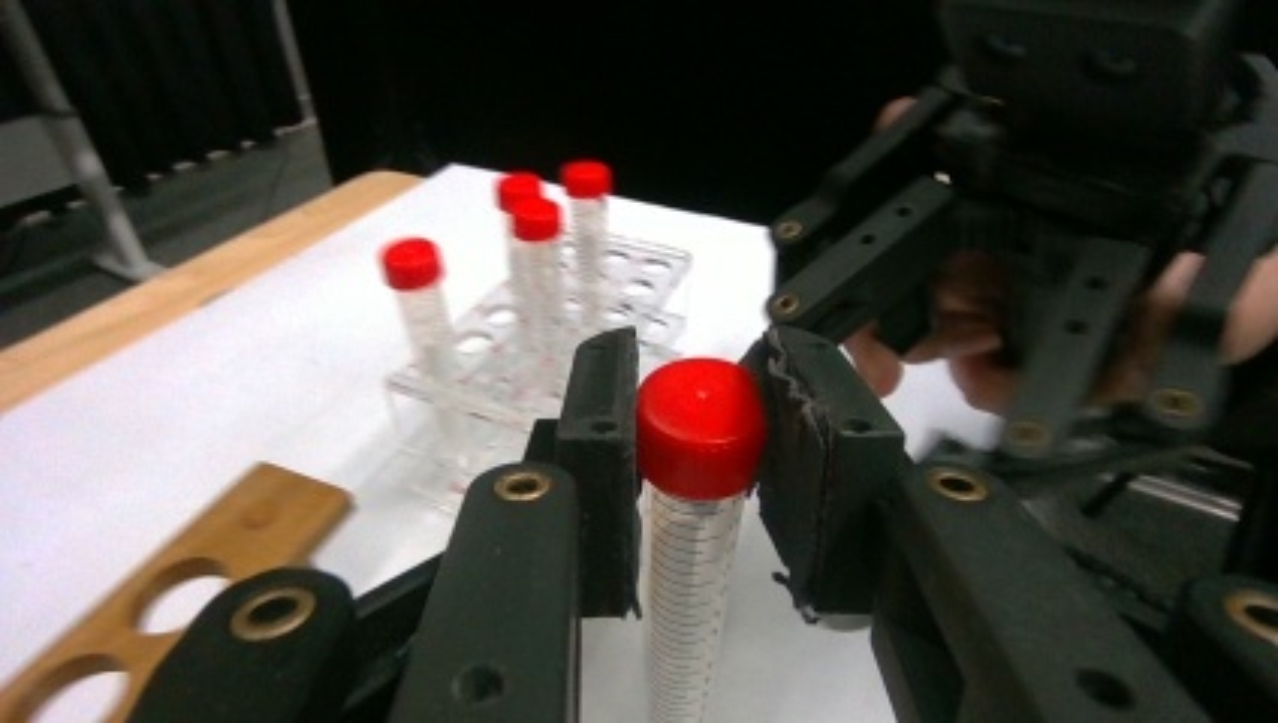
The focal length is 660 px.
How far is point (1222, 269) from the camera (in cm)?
11.4
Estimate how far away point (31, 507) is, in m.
0.295
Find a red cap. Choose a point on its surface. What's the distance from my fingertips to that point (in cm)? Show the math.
Where the fingertips would meet: pixel (694, 406), depth ≈ 11.4 cm
Red cap: pixel (703, 429), depth ≈ 8.2 cm
Forward = object depth - fingertip depth = 8.2 - 11.4 = -3.2 cm
Right of the fingertips ≈ -0.1 cm
Down from the fingertips ≈ 0.1 cm
Straight-line distance = sqrt(forward^2 + right^2 + down^2) = sqrt((-3.2)^2 + (-0.1)^2 + 0.1^2) = 3.2 cm
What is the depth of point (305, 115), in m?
2.488
